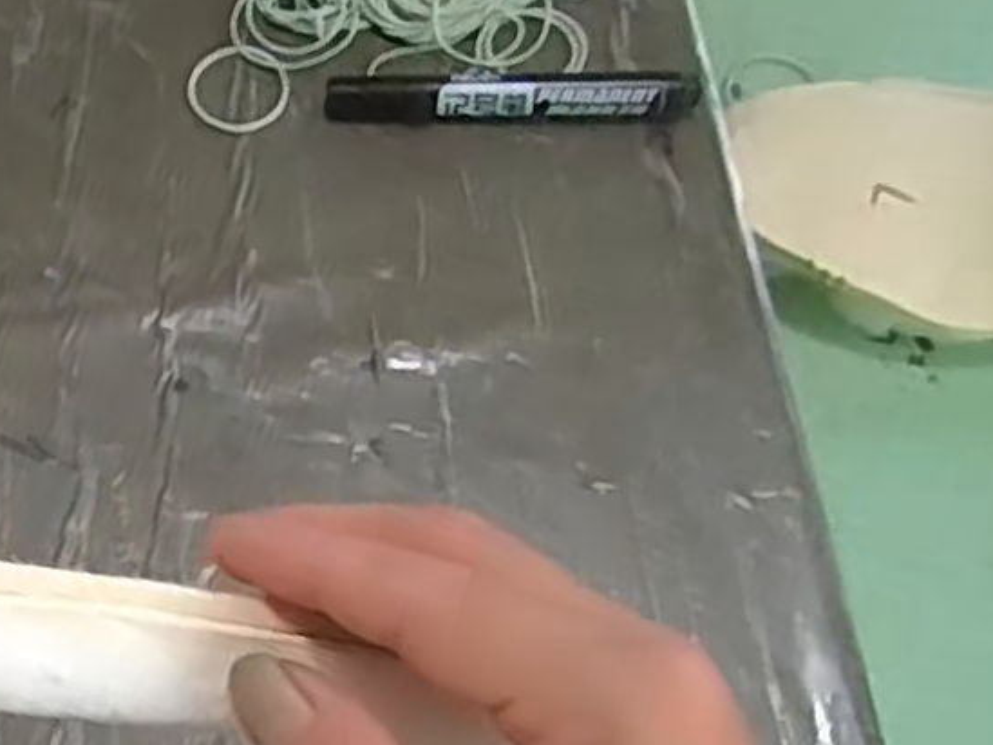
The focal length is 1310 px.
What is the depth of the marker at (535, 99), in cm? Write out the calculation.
Edges: (325, 101), (701, 94)
Physical size parallel to the image plane ≈ 14.6 cm
Size in pixels = √((701 − 325)² + (101 − 94)²) = 376 px
Distance = focal length × physical size / size in pixels = 1310 × 14.6 / 376 = 50.9 cm
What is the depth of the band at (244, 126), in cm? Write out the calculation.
Edges: (185, 89), (291, 89)
Physical size parallel to the image plane ≈ 4.2 cm
Size in pixels = 291 − 185 = 106 px
Distance = focal length × physical size / size in pixels = 1310 × 4.2 / 106 = 51.9 cm
